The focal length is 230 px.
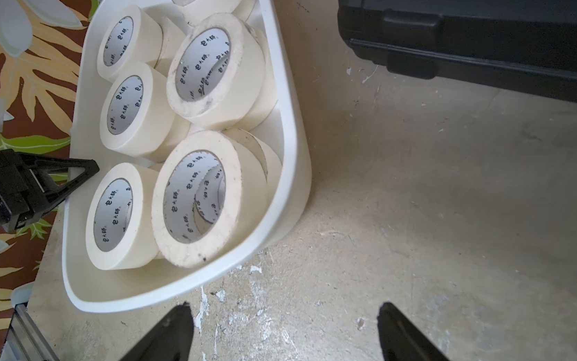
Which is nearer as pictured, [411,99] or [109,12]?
[411,99]

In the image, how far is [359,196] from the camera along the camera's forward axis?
21.6 centimetres

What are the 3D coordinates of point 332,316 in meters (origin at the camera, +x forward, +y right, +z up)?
(0.205, 0.038, -0.112)

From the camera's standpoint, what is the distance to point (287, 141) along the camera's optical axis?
0.146 meters

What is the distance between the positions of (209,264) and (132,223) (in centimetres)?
13.9

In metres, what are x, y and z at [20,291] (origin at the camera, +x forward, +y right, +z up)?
(0.514, -0.622, -0.241)

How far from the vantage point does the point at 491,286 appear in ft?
0.538

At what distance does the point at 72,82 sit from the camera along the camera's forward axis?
1.826 ft

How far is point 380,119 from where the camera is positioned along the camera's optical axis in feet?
0.732

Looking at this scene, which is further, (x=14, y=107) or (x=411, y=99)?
(x=14, y=107)

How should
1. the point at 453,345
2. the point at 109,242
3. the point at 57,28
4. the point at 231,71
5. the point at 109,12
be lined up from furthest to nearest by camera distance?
the point at 57,28, the point at 109,12, the point at 109,242, the point at 231,71, the point at 453,345

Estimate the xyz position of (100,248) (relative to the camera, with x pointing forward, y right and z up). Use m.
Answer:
(0.262, -0.218, -0.074)

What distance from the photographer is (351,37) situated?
0.672ft

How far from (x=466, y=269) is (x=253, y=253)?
154mm

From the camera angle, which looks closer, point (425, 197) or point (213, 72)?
point (425, 197)

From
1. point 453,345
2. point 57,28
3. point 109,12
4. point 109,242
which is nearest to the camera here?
point 453,345

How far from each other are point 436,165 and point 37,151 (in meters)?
0.769

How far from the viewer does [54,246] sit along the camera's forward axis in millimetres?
489

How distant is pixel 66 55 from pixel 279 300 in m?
0.722

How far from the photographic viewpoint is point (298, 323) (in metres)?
0.217

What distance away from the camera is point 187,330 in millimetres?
91

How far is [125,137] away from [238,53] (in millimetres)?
170

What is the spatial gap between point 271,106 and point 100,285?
0.275 metres
